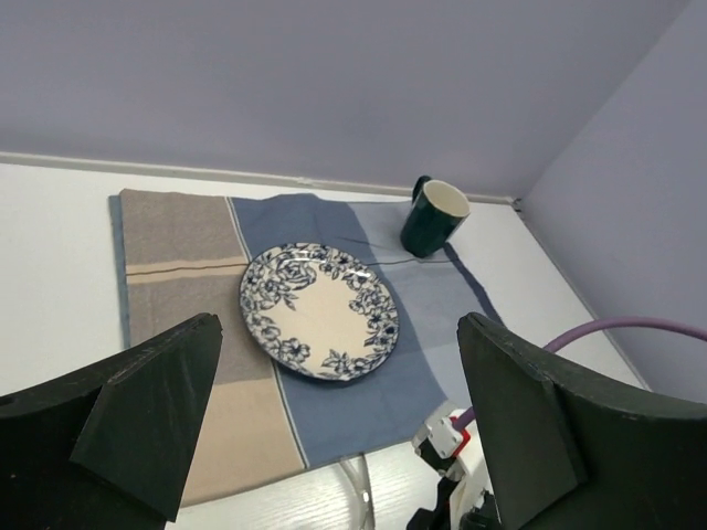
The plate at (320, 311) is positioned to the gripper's left.
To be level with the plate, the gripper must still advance nine inches.
